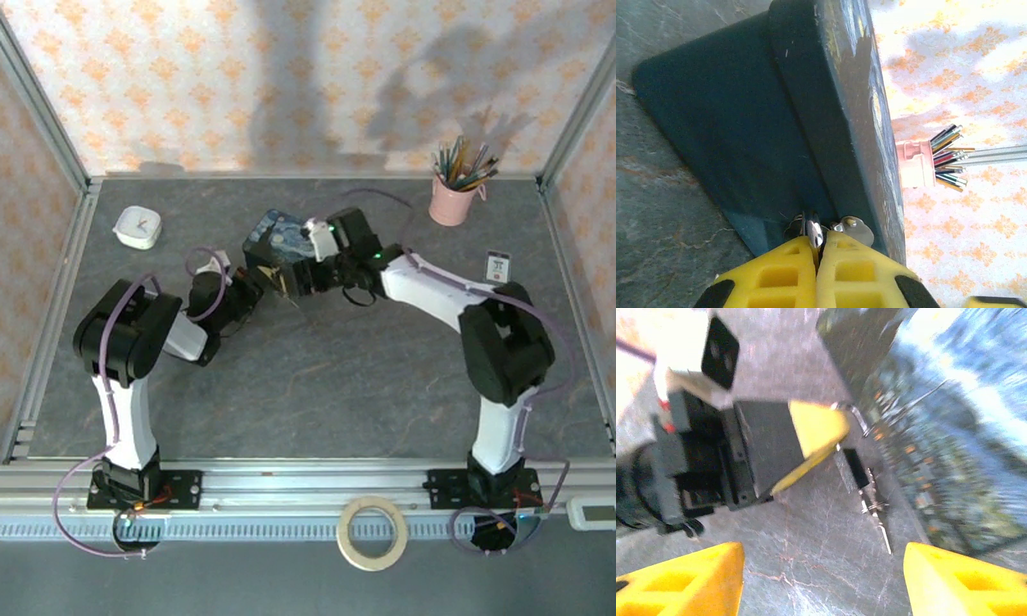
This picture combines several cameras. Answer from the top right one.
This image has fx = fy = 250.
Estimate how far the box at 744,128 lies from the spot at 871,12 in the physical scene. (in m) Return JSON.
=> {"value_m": 0.376}
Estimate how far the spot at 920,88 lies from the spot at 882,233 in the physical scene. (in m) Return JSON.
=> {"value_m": 0.489}
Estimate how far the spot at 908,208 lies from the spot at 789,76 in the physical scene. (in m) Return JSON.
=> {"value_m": 0.782}
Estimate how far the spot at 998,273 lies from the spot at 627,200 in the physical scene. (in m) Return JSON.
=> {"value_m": 0.797}
